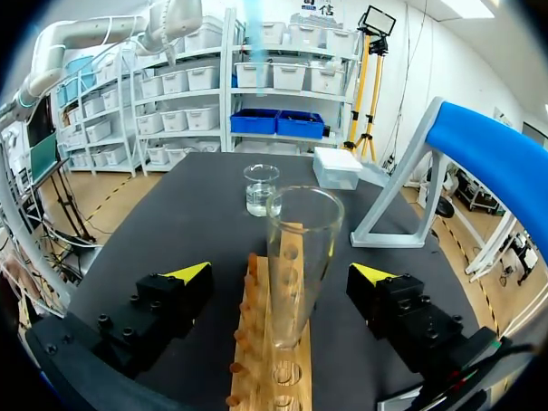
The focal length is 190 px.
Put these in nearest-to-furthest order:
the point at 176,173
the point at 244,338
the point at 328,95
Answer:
1. the point at 244,338
2. the point at 176,173
3. the point at 328,95

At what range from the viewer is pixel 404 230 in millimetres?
339

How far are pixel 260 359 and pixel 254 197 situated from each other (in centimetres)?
26.1

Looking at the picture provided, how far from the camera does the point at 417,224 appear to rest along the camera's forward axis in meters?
0.355

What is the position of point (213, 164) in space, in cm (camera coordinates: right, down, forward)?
(-18.8, -12.6, 55.9)

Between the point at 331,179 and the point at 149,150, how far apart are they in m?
2.297

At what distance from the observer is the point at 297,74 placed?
127.7cm

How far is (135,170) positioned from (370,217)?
9.593 feet

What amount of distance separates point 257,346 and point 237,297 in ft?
0.254

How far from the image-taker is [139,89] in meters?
1.624

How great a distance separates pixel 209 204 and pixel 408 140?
269.0cm

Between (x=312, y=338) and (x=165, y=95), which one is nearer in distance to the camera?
(x=312, y=338)

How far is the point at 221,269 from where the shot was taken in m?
0.266

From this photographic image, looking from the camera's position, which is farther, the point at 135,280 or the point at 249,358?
the point at 135,280

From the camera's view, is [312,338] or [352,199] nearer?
[312,338]

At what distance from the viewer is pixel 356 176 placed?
17.40 inches

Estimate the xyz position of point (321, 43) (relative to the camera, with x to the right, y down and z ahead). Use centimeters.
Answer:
(39.7, -142.1, 118.3)

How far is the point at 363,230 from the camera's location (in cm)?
29.2

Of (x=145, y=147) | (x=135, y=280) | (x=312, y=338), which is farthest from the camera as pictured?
(x=145, y=147)

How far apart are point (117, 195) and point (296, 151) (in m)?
2.155

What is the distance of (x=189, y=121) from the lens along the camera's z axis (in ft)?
5.439

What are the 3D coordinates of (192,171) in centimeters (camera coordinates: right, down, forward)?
(-23.9, -9.8, 51.8)

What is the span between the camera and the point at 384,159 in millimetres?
2217
